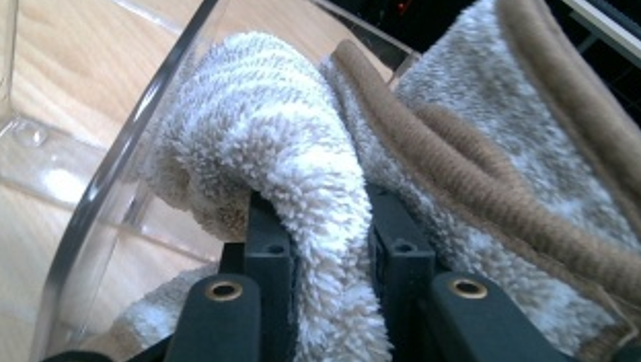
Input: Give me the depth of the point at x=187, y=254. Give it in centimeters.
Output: about 22cm
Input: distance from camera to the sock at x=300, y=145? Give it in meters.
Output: about 0.09m
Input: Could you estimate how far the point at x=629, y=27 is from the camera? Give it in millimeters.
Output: about 1484mm
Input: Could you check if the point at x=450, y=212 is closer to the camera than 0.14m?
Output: yes
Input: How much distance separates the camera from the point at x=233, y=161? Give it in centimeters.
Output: about 9cm
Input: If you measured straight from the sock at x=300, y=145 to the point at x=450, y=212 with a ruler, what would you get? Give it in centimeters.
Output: about 3cm
